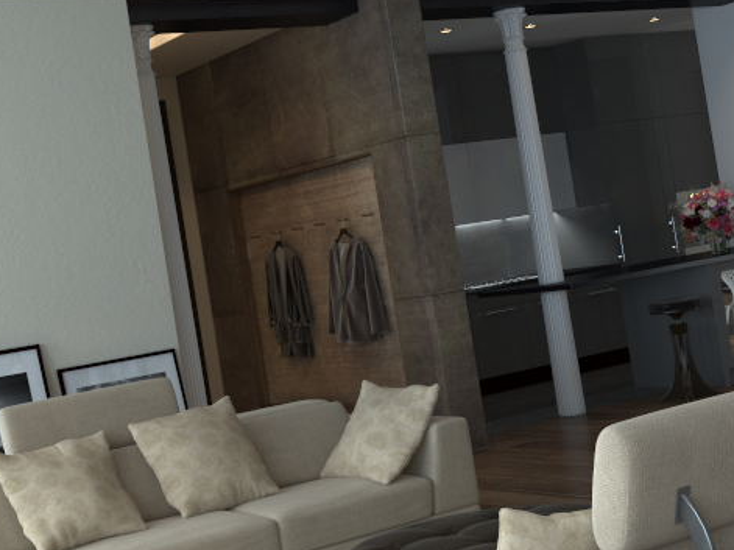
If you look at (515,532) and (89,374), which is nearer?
(515,532)

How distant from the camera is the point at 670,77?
1330cm

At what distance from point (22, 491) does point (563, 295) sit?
5.32 meters

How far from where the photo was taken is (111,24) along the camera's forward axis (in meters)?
7.59

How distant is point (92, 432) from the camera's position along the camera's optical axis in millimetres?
5755

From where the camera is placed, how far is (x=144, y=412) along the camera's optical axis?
5.91 meters

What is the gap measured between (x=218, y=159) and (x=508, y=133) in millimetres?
3176

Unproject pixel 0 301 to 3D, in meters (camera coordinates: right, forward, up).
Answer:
(-1.91, 7.12, -0.14)

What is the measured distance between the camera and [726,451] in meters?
2.83

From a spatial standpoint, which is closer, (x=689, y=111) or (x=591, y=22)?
(x=591, y=22)

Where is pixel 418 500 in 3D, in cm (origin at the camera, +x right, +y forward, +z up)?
(21, 580, -94)

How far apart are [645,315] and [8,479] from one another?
643 centimetres

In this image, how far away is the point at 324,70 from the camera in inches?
366

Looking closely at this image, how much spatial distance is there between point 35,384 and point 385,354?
9.50 feet

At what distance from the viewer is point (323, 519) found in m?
5.54

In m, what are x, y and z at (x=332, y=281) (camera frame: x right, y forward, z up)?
(-0.24, 9.54, -0.04)

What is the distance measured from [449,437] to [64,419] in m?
1.63

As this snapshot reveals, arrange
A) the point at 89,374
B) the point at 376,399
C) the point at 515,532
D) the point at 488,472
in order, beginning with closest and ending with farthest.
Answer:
1. the point at 515,532
2. the point at 376,399
3. the point at 89,374
4. the point at 488,472

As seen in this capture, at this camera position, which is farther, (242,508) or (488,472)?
(488,472)

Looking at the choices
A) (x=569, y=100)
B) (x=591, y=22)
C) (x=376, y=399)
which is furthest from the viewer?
(x=569, y=100)

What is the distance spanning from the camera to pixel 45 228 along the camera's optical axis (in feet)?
23.9

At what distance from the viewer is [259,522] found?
541 cm

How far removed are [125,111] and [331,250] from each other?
238 centimetres
